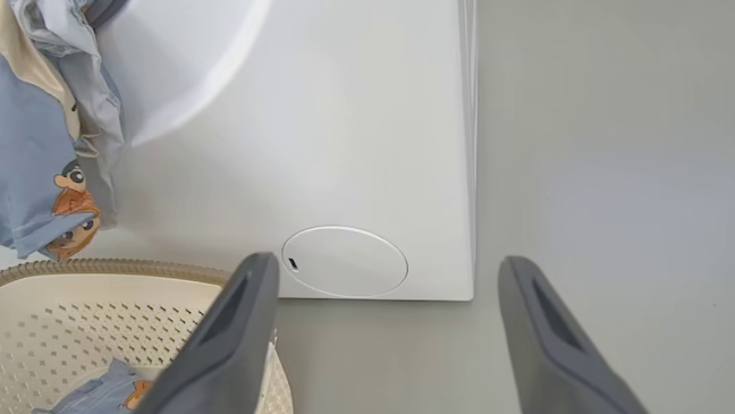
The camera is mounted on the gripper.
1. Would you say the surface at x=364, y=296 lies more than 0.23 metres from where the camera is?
yes
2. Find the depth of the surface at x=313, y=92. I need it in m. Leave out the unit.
0.331
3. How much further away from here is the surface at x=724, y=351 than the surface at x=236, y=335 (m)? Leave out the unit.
0.356
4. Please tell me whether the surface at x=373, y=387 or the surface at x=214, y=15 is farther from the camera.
surface at x=373, y=387
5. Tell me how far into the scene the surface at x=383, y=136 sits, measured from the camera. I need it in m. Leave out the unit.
0.352
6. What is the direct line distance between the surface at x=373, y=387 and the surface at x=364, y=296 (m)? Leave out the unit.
0.079
